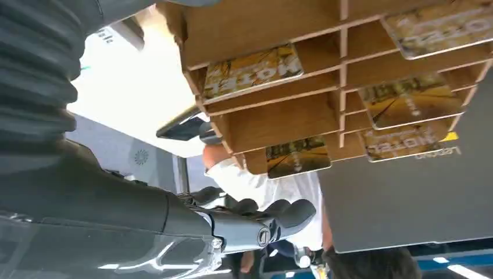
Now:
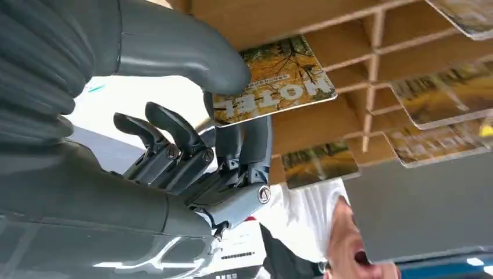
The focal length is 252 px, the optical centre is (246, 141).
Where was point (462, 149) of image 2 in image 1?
[423, 149]
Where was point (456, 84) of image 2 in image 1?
[413, 92]
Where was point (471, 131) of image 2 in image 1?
[433, 133]
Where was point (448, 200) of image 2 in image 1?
[418, 197]
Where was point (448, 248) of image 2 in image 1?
[414, 240]
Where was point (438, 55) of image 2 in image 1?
[403, 66]
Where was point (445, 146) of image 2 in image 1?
[408, 146]
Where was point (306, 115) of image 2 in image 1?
[289, 113]
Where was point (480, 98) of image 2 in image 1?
[432, 105]
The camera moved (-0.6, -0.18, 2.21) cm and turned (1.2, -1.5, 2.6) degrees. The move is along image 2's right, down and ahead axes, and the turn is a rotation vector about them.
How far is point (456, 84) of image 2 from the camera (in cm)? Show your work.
Match in image 1: (413, 92)
Lens distortion: small
Corrected for the turn = (413, 92) rotated by (-1.2, 1.5, -2.6) degrees = (420, 89)
Shift in x = 420 - 456 = -36 px
Pixels from centre = 420 - 246 = 174 px
Depth = (focal length * move right - pixels from centre * move ahead) / shift = (252 * (-0.6) - 174 * 2.21) / (-36) = (-151.2 - 384.54) / (-36) = -535.74 / (-36) = 14.9 cm
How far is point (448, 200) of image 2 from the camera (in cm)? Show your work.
Match in image 1: (418, 197)
Lens distortion: small
Corrected for the turn = (418, 197) rotated by (-1.2, 1.5, -2.6) degrees = (431, 195)
Shift in x = 431 - 448 = -17 px
Pixels from centre = 431 - 246 = 185 px
Depth = (focal length * move right - pixels from centre * move ahead) / shift = (252 * (-0.6) - 185 * 2.21) / (-17) = (-151.2 - 408.85) / (-17) = -560.05 / (-17) = 32.9 cm
